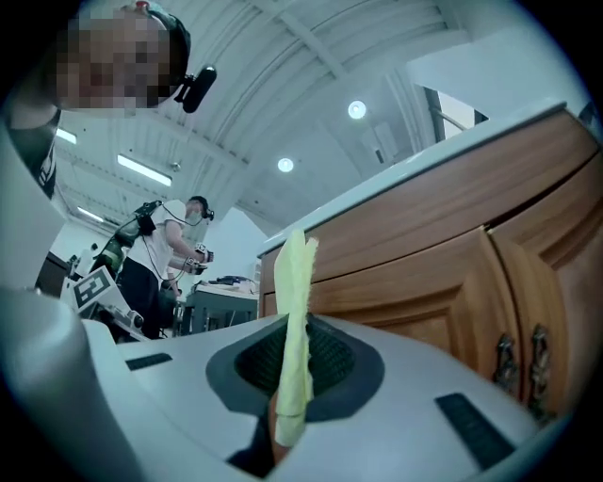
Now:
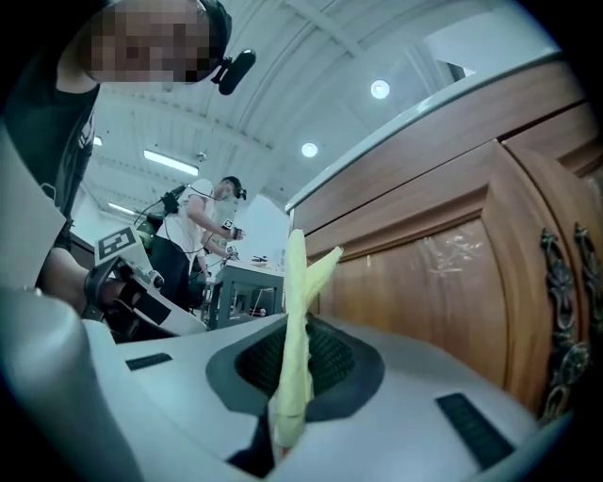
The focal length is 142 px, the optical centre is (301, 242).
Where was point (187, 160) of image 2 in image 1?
[161, 169]
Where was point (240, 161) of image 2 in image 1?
[215, 174]
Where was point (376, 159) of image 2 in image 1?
[353, 225]
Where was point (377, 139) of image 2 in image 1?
[355, 200]
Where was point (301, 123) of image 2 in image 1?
[278, 140]
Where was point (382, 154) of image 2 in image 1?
[360, 221]
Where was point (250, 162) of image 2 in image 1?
[225, 175]
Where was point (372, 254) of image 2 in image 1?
hidden
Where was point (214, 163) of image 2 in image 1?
[188, 174]
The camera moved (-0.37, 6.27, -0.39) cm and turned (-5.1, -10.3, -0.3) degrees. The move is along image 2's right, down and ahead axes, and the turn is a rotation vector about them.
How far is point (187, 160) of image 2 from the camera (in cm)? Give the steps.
Same point in image 1: (161, 169)
Lens distortion: too large to triangulate
Depth by eye ≈ 218.5 cm
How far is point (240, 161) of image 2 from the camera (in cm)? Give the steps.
Same point in image 1: (215, 174)
Lens distortion: too large to triangulate
Depth by eye ≈ 237.9 cm
